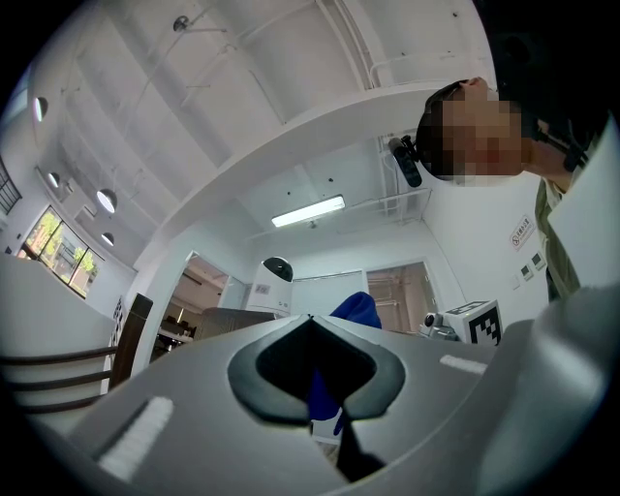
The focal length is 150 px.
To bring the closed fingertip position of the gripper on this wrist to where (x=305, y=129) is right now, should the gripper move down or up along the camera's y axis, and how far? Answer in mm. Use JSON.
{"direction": "up", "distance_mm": 695}

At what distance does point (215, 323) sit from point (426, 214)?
3148 mm

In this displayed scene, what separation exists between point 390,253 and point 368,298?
2.564 meters

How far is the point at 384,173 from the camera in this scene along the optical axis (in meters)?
2.086

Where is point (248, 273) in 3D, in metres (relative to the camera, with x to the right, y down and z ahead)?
(-1.374, 0.603, 3.081)

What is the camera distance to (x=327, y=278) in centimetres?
259.2

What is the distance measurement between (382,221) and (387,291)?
1398 mm

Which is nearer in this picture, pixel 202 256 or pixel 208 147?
pixel 208 147

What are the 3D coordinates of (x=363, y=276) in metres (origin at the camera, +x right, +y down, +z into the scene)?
(0.892, 0.500, 2.327)

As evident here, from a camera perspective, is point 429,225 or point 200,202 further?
point 429,225

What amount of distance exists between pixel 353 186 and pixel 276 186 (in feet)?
4.544

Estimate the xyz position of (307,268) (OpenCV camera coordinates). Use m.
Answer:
(-0.051, 0.429, 2.788)

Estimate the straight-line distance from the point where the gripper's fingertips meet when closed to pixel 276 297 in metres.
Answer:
0.126

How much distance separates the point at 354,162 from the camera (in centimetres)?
211.7

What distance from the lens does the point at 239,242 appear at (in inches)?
120.87

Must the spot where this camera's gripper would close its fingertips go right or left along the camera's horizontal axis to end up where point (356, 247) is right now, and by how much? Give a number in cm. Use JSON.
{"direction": "right", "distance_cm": 85.8}

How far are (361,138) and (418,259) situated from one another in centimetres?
216.6

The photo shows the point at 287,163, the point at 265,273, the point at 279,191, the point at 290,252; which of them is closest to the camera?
the point at 265,273

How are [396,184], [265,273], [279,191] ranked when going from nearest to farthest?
1. [265,273]
2. [396,184]
3. [279,191]

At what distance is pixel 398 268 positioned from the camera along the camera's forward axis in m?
2.174

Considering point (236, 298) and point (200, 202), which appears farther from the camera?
point (236, 298)

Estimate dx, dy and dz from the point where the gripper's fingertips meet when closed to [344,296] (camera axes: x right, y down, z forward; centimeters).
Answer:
(55.2, 77.3, 218.0)

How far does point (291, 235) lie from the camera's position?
11.359 feet

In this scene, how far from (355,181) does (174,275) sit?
3.362m

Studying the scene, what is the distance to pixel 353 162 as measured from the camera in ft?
6.950

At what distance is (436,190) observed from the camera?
169.2 centimetres

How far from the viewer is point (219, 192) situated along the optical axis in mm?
1012
